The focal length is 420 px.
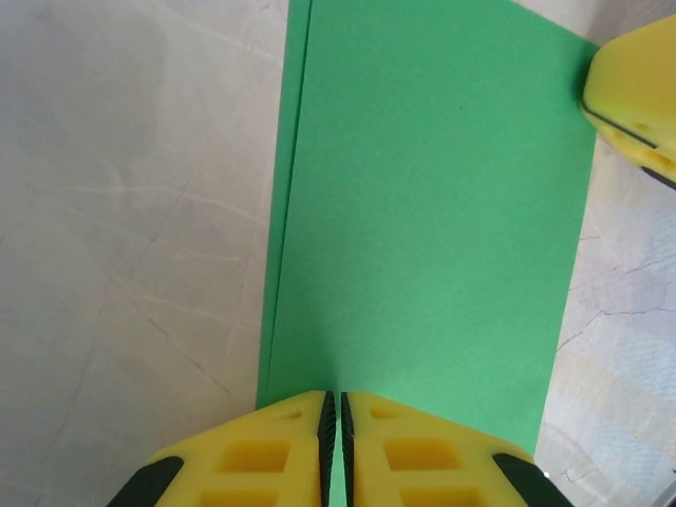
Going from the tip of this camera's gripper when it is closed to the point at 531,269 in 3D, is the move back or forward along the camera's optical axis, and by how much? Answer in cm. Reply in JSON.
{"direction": "forward", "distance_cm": 2.8}

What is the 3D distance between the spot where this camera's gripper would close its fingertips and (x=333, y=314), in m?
0.02

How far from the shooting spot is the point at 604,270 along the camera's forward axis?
0.490 ft

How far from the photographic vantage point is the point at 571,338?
0.498 ft

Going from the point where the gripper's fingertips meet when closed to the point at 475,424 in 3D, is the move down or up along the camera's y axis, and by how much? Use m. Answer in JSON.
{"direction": "down", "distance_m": 0.018}

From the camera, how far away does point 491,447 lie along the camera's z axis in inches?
2.52

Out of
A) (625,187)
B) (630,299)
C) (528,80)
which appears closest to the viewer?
(528,80)

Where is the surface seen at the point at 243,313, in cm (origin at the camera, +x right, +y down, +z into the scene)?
(-1.6, 1.0, 7.5)

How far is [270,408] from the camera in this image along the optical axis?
0.258 feet

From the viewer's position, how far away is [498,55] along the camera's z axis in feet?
0.29

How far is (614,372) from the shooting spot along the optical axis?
18.6 centimetres

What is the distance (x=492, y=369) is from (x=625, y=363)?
0.11 m

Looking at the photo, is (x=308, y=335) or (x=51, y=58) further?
(x=308, y=335)

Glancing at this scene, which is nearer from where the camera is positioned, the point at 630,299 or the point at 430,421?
the point at 430,421

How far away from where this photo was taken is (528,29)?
9.0 centimetres

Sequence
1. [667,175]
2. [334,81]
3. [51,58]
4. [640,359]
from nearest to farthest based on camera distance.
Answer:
[51,58] < [334,81] < [667,175] < [640,359]

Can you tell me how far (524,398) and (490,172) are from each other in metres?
0.09

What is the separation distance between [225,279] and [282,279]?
11mm

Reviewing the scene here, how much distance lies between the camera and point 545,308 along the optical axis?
13.2 cm

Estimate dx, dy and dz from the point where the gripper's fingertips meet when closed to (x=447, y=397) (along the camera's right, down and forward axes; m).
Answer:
(0.032, 0.005, 0.024)

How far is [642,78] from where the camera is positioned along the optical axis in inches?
3.65

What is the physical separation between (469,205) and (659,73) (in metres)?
0.05

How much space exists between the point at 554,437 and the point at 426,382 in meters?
0.10

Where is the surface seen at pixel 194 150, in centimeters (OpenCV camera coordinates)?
(-2.0, -1.6, 6.2)

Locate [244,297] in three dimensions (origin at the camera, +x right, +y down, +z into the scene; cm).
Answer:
(-1.6, 0.8, 7.4)

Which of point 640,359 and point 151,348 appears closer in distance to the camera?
point 151,348

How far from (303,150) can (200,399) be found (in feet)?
0.16
